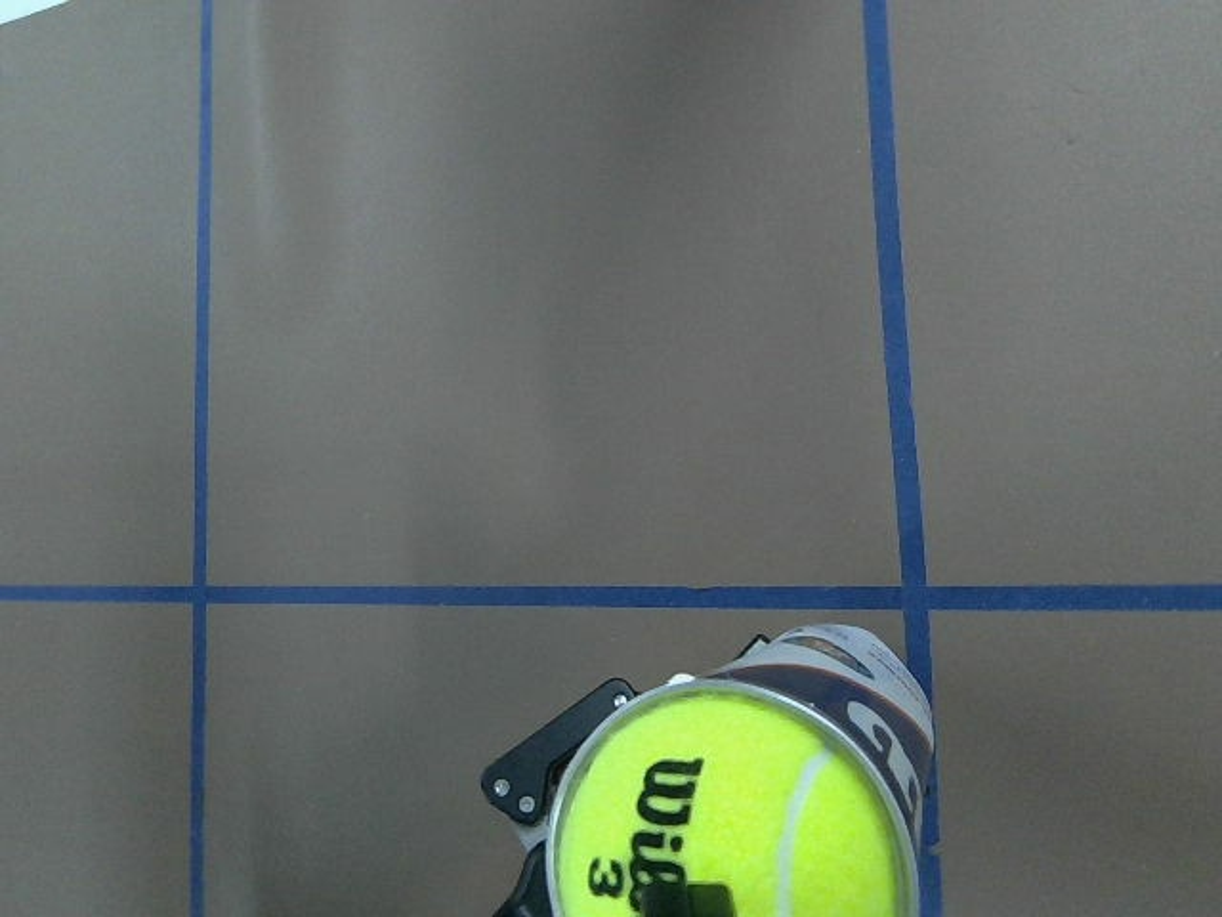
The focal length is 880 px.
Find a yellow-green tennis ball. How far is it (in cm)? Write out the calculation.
Location: (707, 788)
Opposite edges: (560, 801), (884, 801)
Size in pixels = 884 − 560 = 324 px
True size ≈ 5.4 cm
Distance from the camera = focal length × true size ÷ size in pixels = 880 × 5.4 ÷ 324 = 14.7 cm
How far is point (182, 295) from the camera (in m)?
0.541
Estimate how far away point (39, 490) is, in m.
0.577
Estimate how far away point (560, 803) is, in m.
0.158
